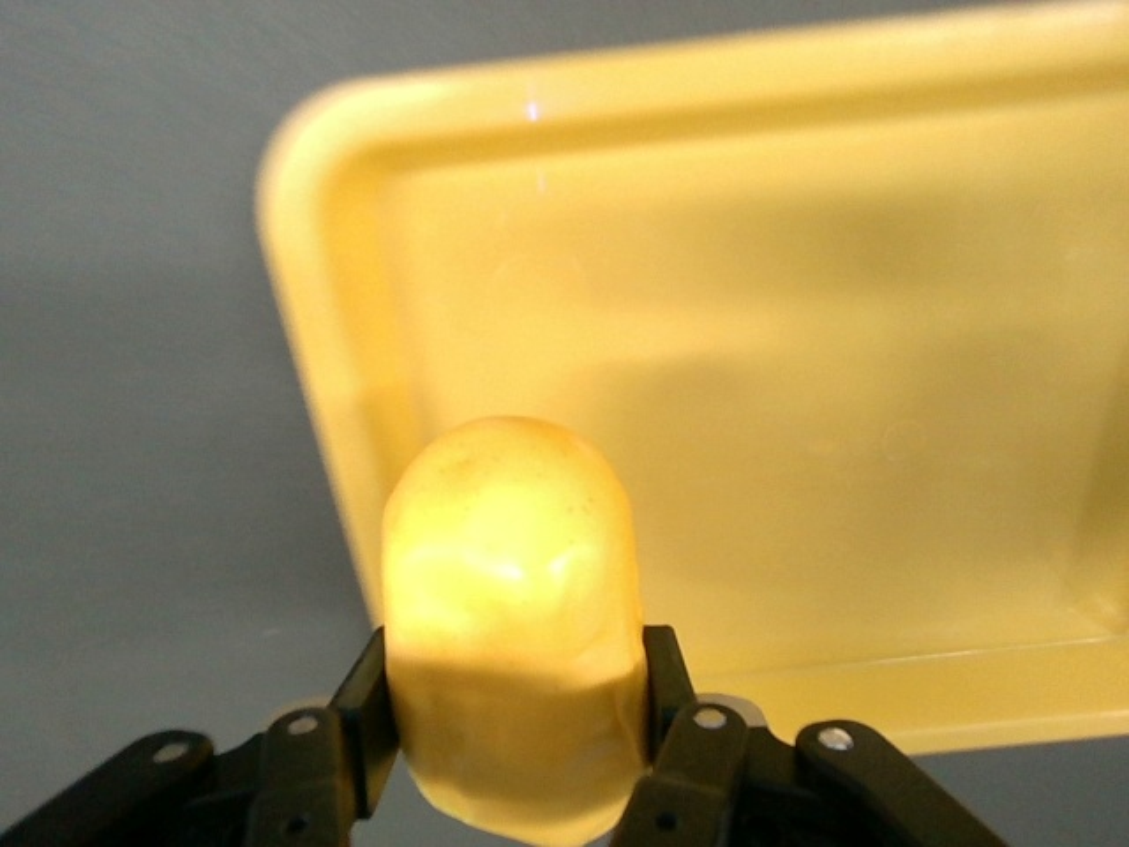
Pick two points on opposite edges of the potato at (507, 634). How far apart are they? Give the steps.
True span ≈ 5.2 cm
Endpoints: (385, 646), (642, 621)
Apparent span = sqrt((642 - 385)^2 + (646 - 621)^2) = 258 px
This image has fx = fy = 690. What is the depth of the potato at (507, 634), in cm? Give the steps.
Depth = focal length * true span / apparent span = 690 * 5.2 / 258 = 13.9 cm
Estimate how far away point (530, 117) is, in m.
0.18
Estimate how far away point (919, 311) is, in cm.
22.6
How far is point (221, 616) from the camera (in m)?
0.28
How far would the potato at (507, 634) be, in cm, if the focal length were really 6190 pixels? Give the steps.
Depth = focal length * true span / apparent span = 6190 * 5.2 / 258 = 124.8 cm
